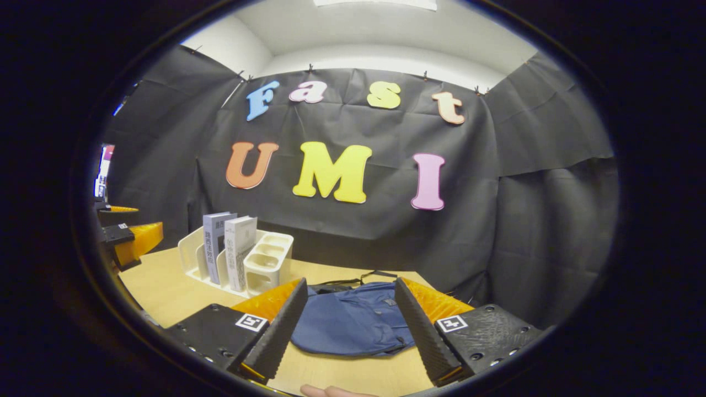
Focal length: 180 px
Operator: Camera distance of the bookshelf at (x=268, y=259)?
Robot: 47.0 centimeters
Operator: Which is at a greater distance from the camera, point (x=280, y=251) or the books at (x=231, y=250)?
Robot: point (x=280, y=251)
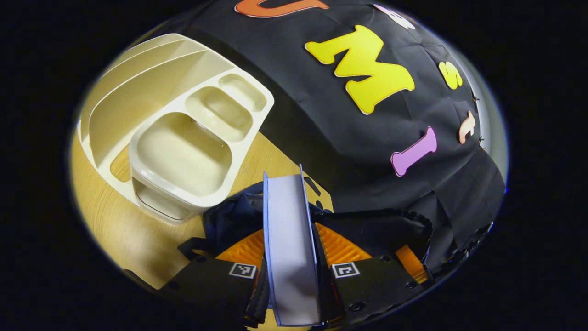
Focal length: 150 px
Operator: Camera distance of point (x=330, y=145)?
Robot: 51.7 centimeters
Operator: Which is at a greater distance from the camera, point (x=267, y=108) or point (x=340, y=139)?
Robot: point (x=340, y=139)
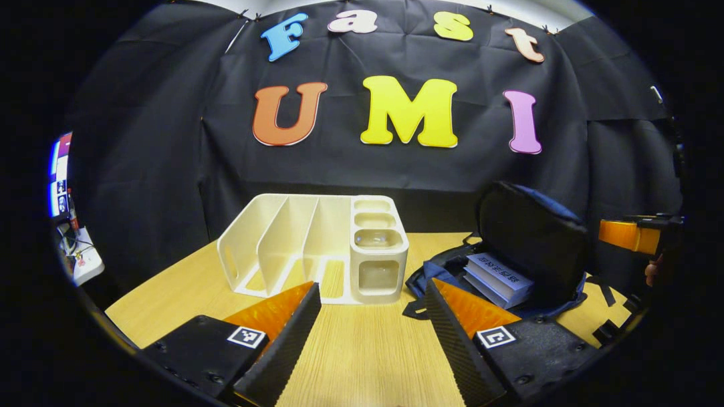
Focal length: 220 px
Operator: Camera distance of point (x=372, y=345)?
Robot: 25.5 centimeters
Operator: Which is at a greater distance from the camera, point (x=273, y=332) or point (x=551, y=176)?
Robot: point (x=551, y=176)
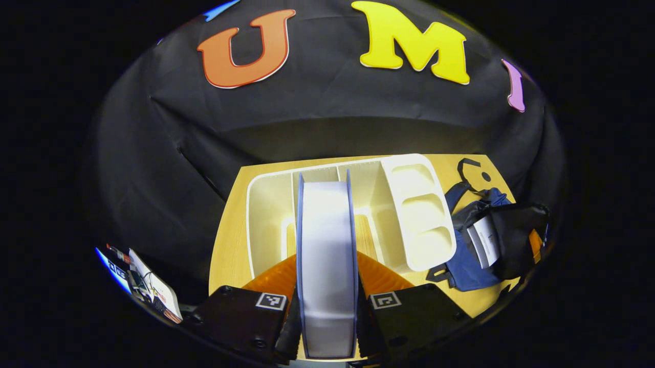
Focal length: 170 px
Operator: Camera distance of the thick book at (x=326, y=255)?
Robot: 10.8 centimeters
Operator: Which is at a greater distance from the camera, point (x=443, y=167) or the white bookshelf at (x=266, y=225)?
Robot: point (x=443, y=167)
